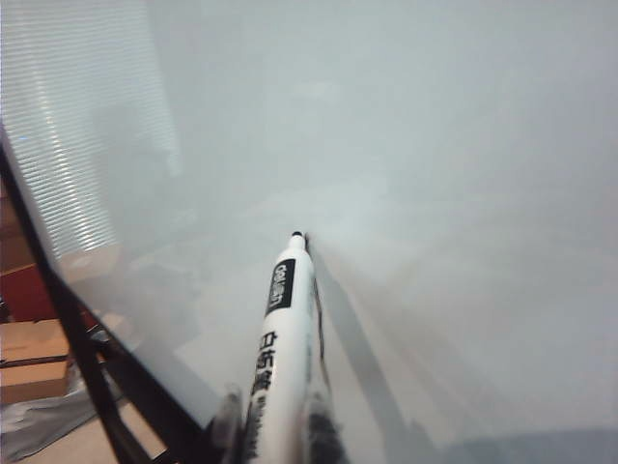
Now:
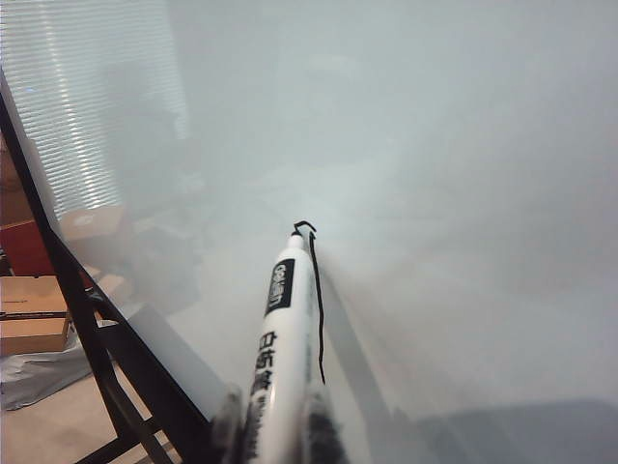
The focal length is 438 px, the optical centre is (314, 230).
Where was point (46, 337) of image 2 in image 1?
[47, 383]
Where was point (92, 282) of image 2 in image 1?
[93, 322]
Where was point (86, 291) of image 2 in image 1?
[87, 332]
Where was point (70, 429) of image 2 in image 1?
out of view
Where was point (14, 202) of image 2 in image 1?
[12, 248]
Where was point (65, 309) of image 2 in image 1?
[66, 352]
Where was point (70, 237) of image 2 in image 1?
[69, 278]
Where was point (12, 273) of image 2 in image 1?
[11, 319]
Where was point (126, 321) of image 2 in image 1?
[127, 358]
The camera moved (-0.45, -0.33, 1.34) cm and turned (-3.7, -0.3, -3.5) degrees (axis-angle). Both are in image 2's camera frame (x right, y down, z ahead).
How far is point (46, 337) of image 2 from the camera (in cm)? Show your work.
Match in image 1: (47, 383)
Lens distortion: small
Without the rotation = (47, 383) rotated by (3.7, 0.3, 3.5) degrees = (47, 336)
Parallax in x = 47 - 46 = 1 px, too small to triangulate
Depth by eye: about 138.8 cm
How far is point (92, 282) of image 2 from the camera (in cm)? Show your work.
Match in image 1: (93, 322)
Lens distortion: small
Without the rotation = (93, 322) rotated by (3.7, 0.3, 3.5) degrees = (94, 279)
Parallax in y = 279 - 282 = -3 px, too small to triangulate
Depth by eye: about 64.0 cm
